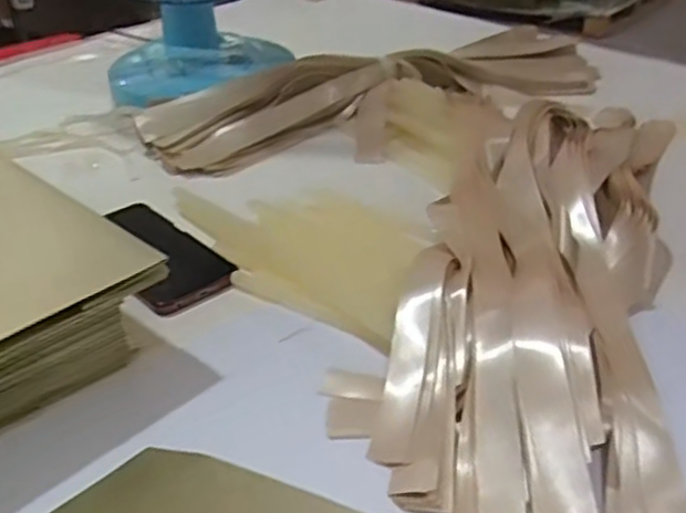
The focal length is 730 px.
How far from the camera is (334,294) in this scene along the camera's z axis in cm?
53.6

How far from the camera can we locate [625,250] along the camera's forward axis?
0.563 metres

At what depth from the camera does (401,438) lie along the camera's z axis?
1.392ft

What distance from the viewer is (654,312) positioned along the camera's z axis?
0.540 metres

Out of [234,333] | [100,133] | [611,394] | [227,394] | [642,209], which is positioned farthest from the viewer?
[100,133]

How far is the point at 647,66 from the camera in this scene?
0.944 metres

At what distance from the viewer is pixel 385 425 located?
43.4 cm

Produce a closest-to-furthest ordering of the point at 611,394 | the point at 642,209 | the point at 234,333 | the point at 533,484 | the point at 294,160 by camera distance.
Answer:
the point at 533,484 < the point at 611,394 < the point at 234,333 < the point at 642,209 < the point at 294,160

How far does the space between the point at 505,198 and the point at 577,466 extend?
0.285m

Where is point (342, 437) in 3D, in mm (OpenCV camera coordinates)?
(0, 108, 437)

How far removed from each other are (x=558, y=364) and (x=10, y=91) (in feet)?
2.749

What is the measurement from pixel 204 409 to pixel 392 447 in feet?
0.417

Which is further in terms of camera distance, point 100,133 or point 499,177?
point 100,133

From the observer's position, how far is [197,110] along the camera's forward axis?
2.686 feet

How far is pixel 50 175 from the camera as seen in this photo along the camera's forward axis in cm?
78.6

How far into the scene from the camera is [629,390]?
17.25 inches

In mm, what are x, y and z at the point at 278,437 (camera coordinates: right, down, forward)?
(-39, 110, 445)

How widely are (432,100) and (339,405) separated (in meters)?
0.458

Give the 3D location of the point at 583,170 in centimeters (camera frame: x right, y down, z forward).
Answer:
(20.2, -7.2, 61.5)

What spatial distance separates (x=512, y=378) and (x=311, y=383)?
132mm

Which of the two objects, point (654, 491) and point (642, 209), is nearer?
point (654, 491)

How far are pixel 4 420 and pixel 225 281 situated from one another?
188mm
